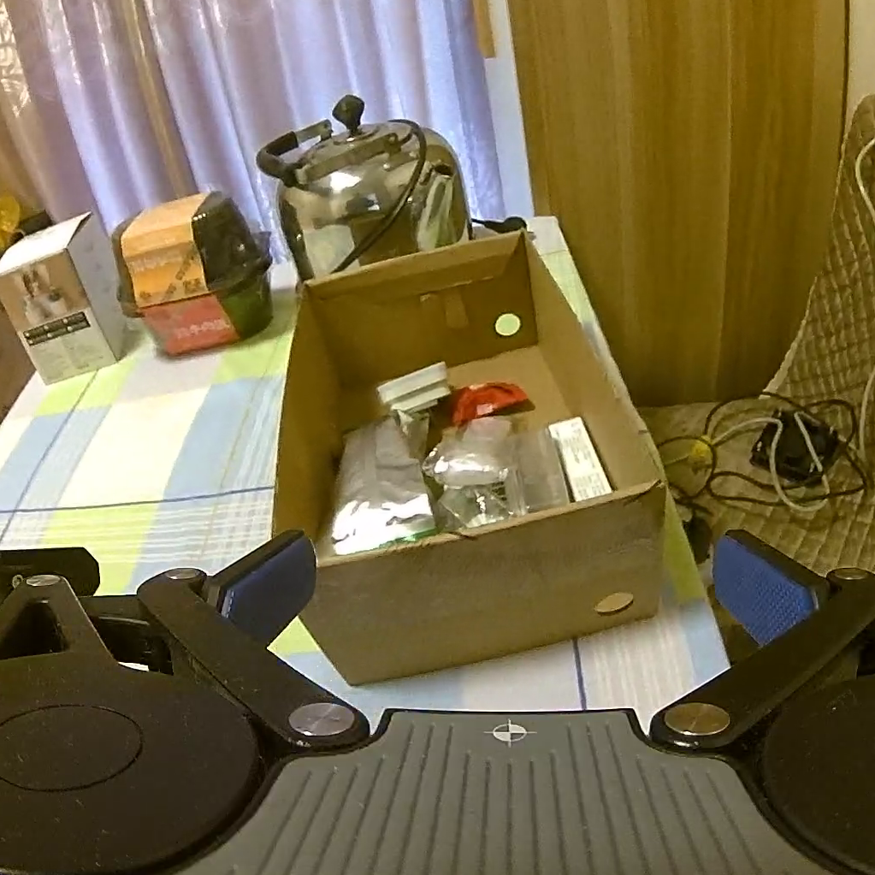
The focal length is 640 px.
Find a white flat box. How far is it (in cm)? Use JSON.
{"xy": [416, 389], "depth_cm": 54.1}
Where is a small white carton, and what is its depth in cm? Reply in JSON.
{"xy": [62, 308], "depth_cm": 67.1}
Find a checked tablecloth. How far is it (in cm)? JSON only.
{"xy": [109, 466], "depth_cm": 58.3}
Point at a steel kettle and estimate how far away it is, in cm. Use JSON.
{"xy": [374, 201], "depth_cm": 64.0}
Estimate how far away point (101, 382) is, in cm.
71.1
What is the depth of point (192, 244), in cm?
63.4
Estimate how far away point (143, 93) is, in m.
1.356
